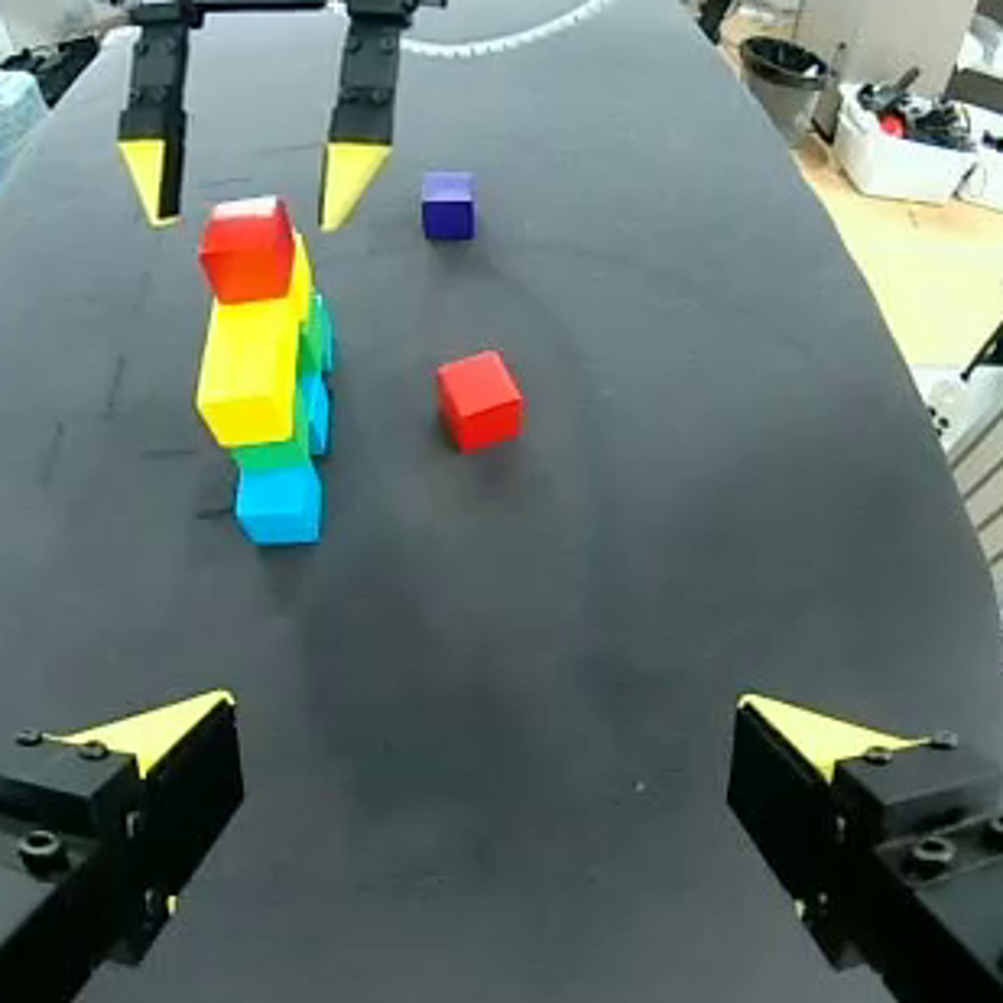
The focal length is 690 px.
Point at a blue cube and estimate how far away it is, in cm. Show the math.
Location: (274, 498)
Edge pixels: (235, 511), (319, 503)
Apparent size = √((319 − 235)² + (511 − 503)²) = 84 px
Physical size ≈ 3.7 cm
Depth = focal length × physical size ÷ apparent size = 690 × 3.7 ÷ 84 = 30.4 cm
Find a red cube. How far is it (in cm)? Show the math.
Location: (475, 391)
Edge pixels: (465, 357), (494, 443)
Apparent size = √((494 − 465)² + (443 − 357)²) = 91 px
Physical size ≈ 4.2 cm
Depth = focal length × physical size ÷ apparent size = 690 × 4.2 ÷ 91 = 31.8 cm
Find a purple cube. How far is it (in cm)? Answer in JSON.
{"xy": [446, 189], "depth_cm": 38.5}
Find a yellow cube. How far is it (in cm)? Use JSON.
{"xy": [251, 335], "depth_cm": 24.8}
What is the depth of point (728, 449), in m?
0.324
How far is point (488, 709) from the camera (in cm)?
26.2
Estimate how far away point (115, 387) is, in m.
0.351
